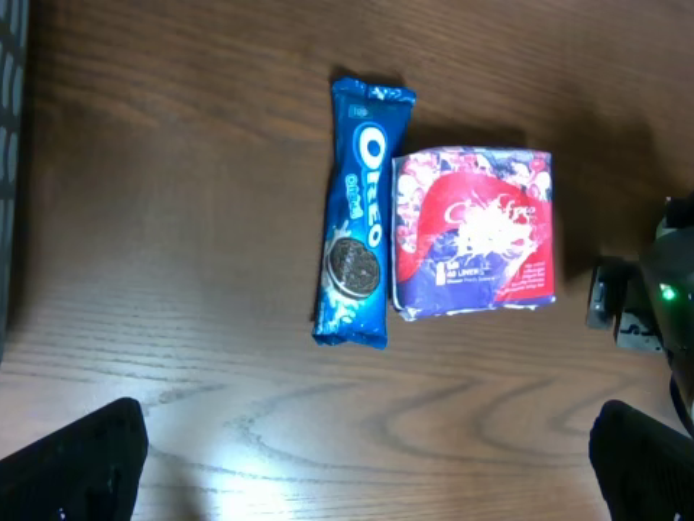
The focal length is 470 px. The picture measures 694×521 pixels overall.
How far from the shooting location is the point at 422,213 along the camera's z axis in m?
0.329

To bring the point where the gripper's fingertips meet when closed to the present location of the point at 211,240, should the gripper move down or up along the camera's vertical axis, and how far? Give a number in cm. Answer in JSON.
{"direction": "up", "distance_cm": 4.8}

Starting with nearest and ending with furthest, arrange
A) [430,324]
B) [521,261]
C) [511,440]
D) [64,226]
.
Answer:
[64,226] < [521,261] < [430,324] < [511,440]

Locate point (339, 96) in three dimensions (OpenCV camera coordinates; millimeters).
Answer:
(-5, -119, 341)

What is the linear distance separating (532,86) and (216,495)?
427 millimetres

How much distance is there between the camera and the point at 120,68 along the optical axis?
0.313 metres

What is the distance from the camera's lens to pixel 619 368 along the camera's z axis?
469 mm

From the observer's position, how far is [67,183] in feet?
1.018

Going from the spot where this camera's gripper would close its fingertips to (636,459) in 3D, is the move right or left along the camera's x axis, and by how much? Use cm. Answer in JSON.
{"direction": "right", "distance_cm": 4.8}

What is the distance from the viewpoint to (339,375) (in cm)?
38.0

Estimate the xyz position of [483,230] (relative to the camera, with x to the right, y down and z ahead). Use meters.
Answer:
(0.099, -0.021, 0.335)

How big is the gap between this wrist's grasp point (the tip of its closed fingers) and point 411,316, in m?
0.250

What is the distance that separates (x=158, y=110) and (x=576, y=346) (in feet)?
1.371

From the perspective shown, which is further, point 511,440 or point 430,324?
point 511,440

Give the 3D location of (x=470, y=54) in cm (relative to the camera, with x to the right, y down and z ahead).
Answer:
(10.3, -17.2, 38.6)

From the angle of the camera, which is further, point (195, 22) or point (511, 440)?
point (511, 440)

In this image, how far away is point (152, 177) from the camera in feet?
1.066

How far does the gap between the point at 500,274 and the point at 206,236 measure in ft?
0.711

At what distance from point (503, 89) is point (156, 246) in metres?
0.308

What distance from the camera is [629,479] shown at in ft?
0.267

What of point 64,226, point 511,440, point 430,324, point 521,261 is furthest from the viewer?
point 511,440

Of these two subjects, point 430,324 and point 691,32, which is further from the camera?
point 691,32

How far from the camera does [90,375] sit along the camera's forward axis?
12.83 inches

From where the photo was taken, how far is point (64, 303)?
0.317m

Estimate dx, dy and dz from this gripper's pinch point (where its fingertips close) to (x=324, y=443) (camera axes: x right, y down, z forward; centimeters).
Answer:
(-2.1, 11.5, 28.6)

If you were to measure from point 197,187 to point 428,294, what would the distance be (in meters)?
0.181

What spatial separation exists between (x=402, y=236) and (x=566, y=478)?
32.5 cm
